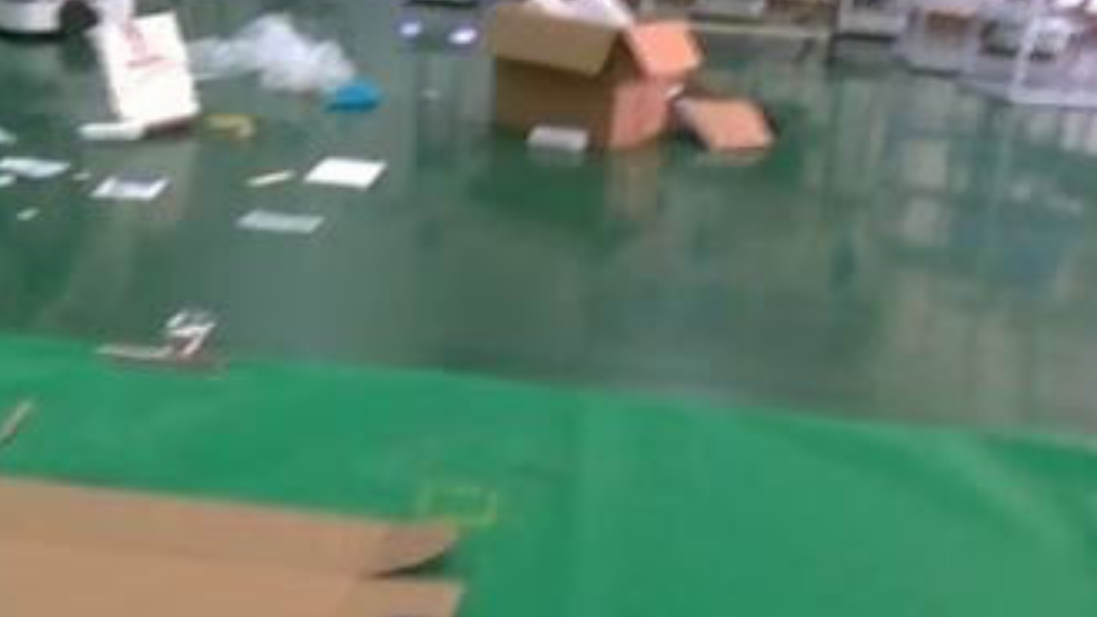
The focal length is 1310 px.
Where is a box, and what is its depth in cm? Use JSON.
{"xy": [591, 78], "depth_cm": 397.8}
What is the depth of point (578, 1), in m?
3.964
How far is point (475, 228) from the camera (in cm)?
341.0
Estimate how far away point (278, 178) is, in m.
3.590
